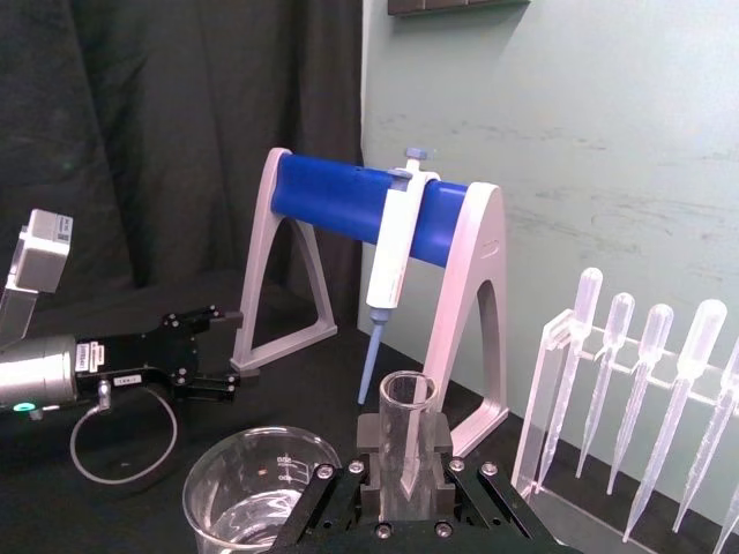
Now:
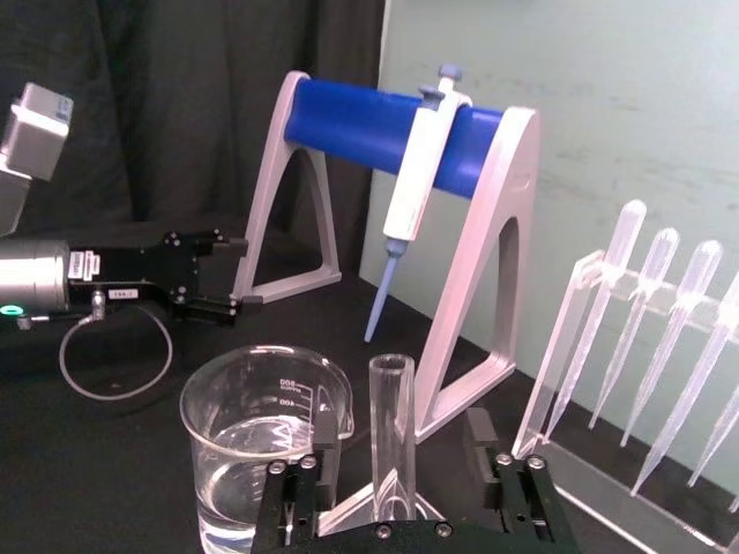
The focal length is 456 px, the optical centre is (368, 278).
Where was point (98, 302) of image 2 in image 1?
[104, 392]
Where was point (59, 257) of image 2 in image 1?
[66, 353]
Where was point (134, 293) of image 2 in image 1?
[138, 379]
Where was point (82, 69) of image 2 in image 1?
[80, 154]
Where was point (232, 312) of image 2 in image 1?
[231, 388]
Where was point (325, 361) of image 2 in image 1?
[317, 439]
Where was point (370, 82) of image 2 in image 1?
[351, 140]
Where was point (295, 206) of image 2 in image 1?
[290, 256]
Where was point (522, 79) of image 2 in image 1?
[496, 125]
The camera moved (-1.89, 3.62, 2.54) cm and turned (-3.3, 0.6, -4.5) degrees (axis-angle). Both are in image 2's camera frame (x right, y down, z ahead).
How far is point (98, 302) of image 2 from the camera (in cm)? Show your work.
Match in image 1: (104, 392)
Lens distortion: small
Corrected for the turn = (104, 392) rotated by (3.3, -0.6, 4.5) degrees = (94, 344)
Disparity in y = 344 - 302 = 42 px
Pixels from centre = 344 - 278 = 66 px
Depth = (focal length * move down - pixels from centre * move ahead) / disparity = (456 * 3.62 - 66 * 2.54) / 42 = (1650.72 - 167.64) / 42 = 1483.08 / 42 = 35.3 cm
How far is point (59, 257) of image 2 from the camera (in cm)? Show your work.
Match in image 1: (66, 353)
Lens distortion: small
Corrected for the turn = (66, 353) rotated by (3.3, -0.6, 4.5) degrees = (57, 303)
Disparity in y = 303 - 257 = 46 px
Pixels from centre = 303 - 278 = 25 px
Depth = (focal length * move down - pixels from centre * move ahead) / disparity = (456 * 3.62 - 25 * 2.54) / 46 = (1650.72 - 63.5) / 46 = 1587.22 / 46 = 34.5 cm
